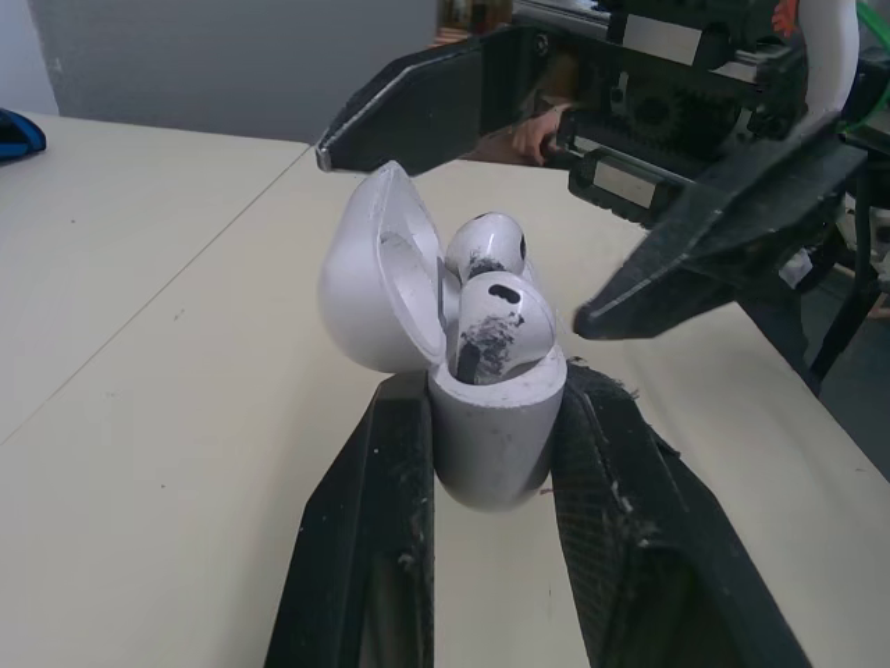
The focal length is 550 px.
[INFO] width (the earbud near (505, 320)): 14 millimetres
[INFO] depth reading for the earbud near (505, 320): 77 millimetres
